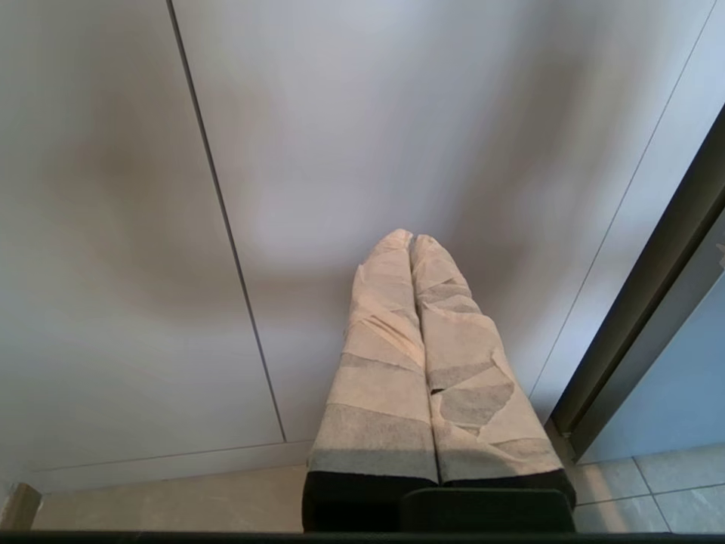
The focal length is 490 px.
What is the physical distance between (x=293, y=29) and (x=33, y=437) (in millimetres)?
751

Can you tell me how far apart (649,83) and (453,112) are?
195 mm

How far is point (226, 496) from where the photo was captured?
37.60 inches

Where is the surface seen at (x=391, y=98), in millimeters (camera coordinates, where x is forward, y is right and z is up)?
(450, 25, 157)

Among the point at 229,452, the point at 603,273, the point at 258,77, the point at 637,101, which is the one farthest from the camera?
the point at 229,452

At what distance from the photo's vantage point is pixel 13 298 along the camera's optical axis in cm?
55.5

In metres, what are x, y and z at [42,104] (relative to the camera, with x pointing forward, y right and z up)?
(0.407, -0.262, 0.137)

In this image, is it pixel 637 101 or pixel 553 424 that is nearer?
pixel 637 101

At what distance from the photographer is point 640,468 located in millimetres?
1023

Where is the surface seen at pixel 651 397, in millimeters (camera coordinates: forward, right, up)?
(813, 474, -206)

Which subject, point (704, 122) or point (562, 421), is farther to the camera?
point (562, 421)

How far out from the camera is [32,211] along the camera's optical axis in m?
0.477

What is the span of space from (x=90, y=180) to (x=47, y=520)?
782 mm

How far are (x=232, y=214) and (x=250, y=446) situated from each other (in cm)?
55.6

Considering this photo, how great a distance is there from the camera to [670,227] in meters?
0.653

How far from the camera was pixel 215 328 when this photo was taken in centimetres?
64.8

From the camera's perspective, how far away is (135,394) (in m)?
0.729

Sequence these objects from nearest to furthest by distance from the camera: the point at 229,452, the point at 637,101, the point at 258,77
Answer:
1. the point at 258,77
2. the point at 637,101
3. the point at 229,452

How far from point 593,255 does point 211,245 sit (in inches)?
19.12

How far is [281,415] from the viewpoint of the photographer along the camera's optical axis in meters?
0.849

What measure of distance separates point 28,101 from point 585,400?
3.079 feet

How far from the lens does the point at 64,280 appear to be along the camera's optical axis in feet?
1.793
